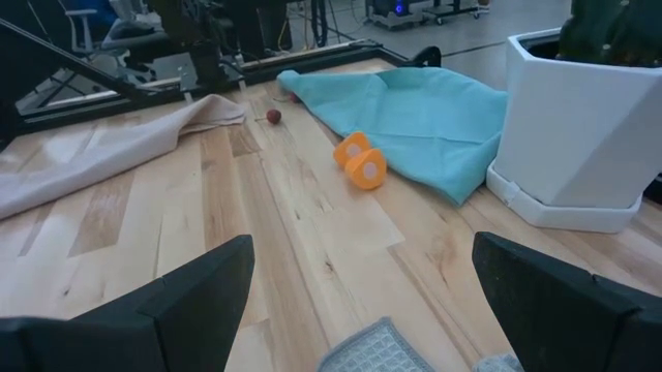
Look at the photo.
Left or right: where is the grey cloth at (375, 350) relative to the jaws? right
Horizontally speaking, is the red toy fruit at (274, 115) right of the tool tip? no
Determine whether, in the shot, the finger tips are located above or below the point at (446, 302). above
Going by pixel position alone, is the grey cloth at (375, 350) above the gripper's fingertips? no
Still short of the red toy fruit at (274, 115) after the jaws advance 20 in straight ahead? no
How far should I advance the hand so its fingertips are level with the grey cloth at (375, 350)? 6.5 cm
